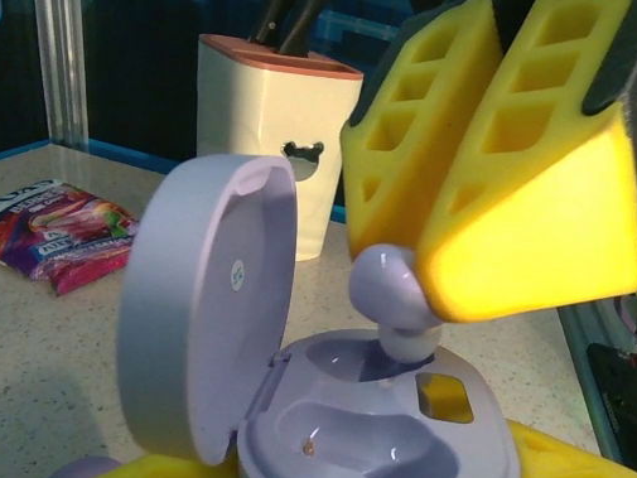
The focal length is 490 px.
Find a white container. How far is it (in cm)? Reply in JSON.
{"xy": [265, 102], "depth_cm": 41.9}
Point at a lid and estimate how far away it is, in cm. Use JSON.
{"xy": [242, 247], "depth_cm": 7.7}
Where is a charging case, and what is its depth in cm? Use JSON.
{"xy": [380, 467], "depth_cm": 6.7}
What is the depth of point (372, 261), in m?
0.08
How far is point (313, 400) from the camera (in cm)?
7.0
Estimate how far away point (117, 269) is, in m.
0.45
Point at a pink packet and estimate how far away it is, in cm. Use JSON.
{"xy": [52, 231], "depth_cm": 42.5}
